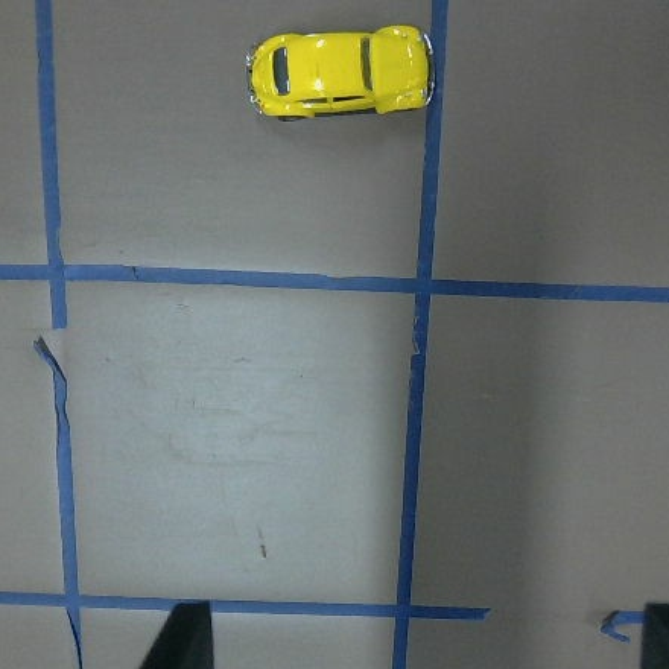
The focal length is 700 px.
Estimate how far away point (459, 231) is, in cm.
46.1
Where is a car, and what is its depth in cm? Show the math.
Pixel: (318, 75)
Opposite edges: (247, 80), (432, 66)
Apparent size = √((432 − 247)² + (80 − 66)²) = 186 px
True size ≈ 11.2 cm
Distance from the camera = focal length × true size ÷ apparent size = 700 × 11.2 ÷ 186 = 42.2 cm
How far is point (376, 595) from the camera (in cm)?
51.7
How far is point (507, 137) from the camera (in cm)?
44.8
